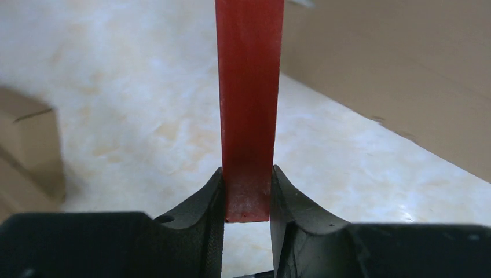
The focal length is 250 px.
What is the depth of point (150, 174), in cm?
34.9
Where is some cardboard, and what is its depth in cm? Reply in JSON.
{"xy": [405, 75], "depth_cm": 21.0}
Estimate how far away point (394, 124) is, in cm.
22.8
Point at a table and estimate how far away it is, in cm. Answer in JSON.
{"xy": [116, 87], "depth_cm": 30.7}
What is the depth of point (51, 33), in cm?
30.2
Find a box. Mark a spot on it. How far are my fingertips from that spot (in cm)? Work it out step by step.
Where the fingertips would meet: at (249, 171), depth: about 14.9 cm
Box: at (249, 87), depth: about 10.2 cm
Ahead = object depth - fingertip depth = 10.2 - 14.9 = -4.7 cm
Right of the fingertips: about 0.0 cm
Down from the fingertips: about -4.0 cm
Total distance = sqrt(ahead^2 + right^2 + down^2) = sqrt((-4.7)^2 + 0.0^2 + (-4.0)^2) = 6.2 cm
